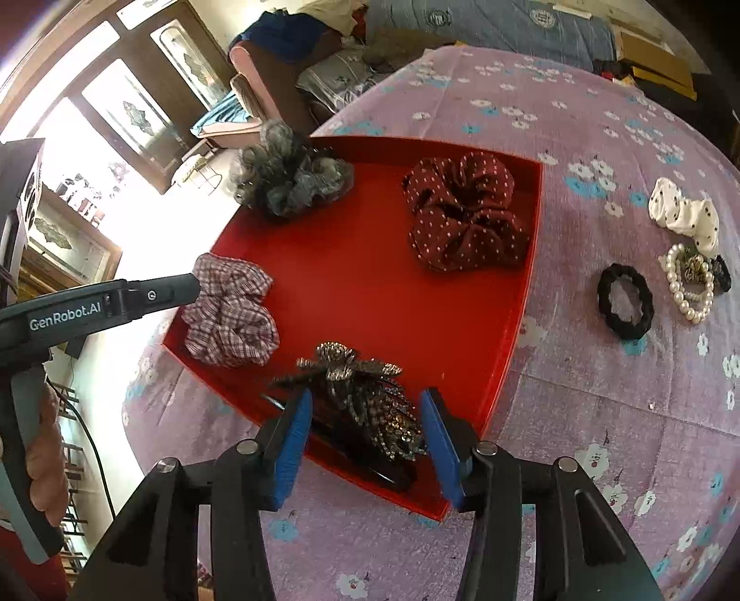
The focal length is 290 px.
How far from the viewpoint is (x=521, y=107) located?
23.7 cm

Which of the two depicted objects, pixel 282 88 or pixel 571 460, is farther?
pixel 282 88

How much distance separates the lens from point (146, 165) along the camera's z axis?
2063mm

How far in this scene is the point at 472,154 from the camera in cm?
17.0

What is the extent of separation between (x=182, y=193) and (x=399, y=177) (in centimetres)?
286.7

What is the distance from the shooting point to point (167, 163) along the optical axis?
225.2 cm

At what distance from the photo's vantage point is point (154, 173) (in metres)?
2.19

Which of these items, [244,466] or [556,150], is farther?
[556,150]

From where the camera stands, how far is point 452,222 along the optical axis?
16.0cm

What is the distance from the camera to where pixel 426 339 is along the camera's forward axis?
166mm

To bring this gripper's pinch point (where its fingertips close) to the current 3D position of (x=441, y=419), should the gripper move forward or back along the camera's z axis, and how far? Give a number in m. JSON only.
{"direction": "back", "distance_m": 0.037}

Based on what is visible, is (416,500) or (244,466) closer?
(244,466)

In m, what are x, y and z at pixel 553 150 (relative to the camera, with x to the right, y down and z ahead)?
(0.188, -0.169, 0.200)

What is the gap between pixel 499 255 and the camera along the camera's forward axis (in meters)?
0.16

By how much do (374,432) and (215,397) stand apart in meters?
0.14

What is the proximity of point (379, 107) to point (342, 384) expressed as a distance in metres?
0.34

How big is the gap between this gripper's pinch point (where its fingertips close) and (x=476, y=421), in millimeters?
63

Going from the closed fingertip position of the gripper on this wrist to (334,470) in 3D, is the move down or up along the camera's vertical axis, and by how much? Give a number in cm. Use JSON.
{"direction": "down", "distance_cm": 3.6}

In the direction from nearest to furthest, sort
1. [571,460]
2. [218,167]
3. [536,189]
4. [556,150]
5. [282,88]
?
[571,460], [536,189], [556,150], [282,88], [218,167]

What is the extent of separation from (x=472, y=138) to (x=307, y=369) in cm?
26.5

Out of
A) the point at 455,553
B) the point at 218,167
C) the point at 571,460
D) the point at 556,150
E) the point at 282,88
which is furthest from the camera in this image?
the point at 218,167

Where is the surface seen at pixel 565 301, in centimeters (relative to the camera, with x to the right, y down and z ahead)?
(13.0, -1.1, 15.1)

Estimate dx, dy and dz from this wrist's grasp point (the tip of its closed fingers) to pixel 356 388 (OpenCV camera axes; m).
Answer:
(-0.006, -0.003, 0.005)

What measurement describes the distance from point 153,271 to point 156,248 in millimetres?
297

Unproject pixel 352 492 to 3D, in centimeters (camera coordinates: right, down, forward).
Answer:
(-0.8, 10.2, 14.6)

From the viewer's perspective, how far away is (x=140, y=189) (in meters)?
2.23

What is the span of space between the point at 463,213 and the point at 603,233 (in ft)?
0.41
